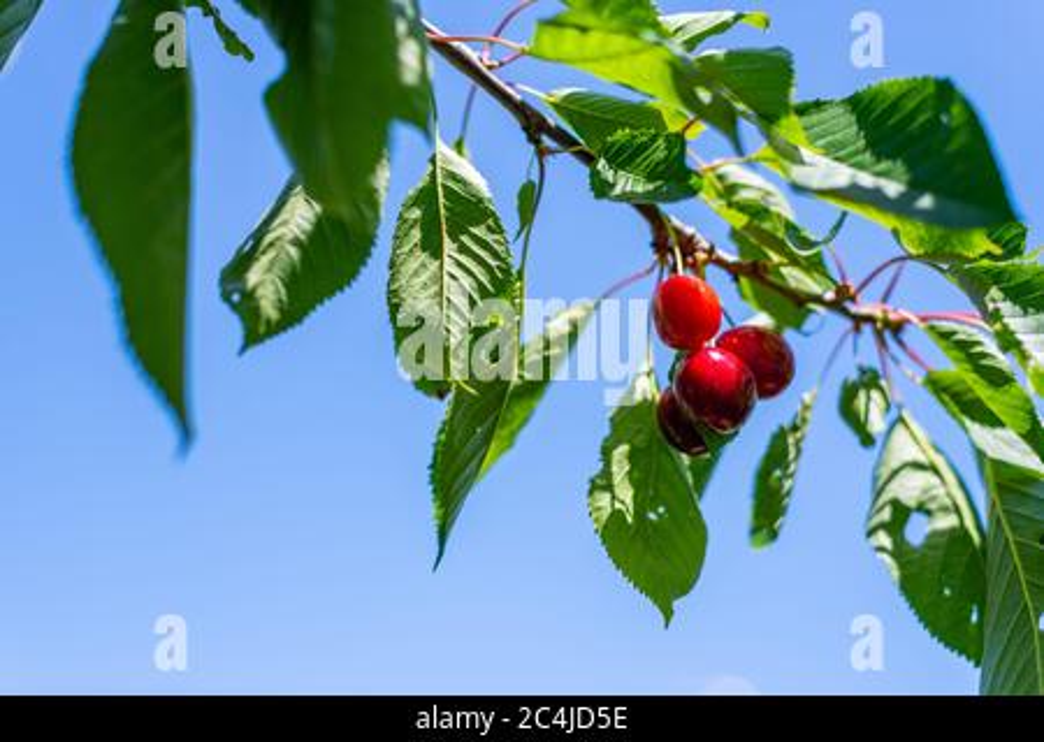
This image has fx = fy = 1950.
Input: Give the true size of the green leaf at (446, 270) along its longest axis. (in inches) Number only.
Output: 2.3
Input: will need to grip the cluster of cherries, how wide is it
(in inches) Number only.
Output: 1.4
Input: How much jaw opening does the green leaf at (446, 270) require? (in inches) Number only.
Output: 1.2
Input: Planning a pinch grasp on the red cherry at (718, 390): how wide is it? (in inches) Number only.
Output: 0.8
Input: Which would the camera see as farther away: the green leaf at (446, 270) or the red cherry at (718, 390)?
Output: red cherry
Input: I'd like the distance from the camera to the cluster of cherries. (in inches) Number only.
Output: 22.4
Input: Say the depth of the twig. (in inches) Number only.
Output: 22.1
